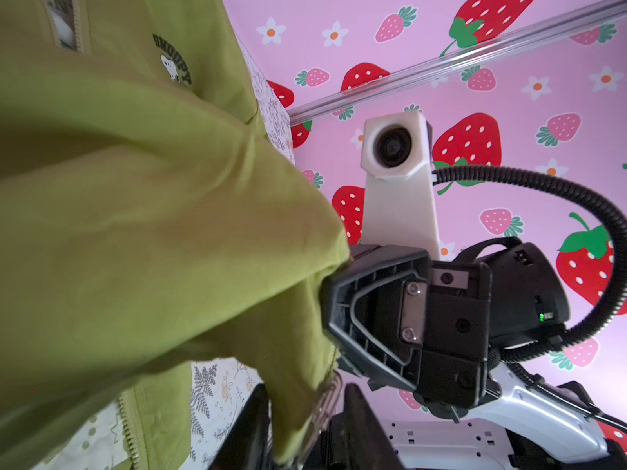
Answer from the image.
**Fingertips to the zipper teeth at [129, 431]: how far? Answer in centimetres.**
18.0 centimeters

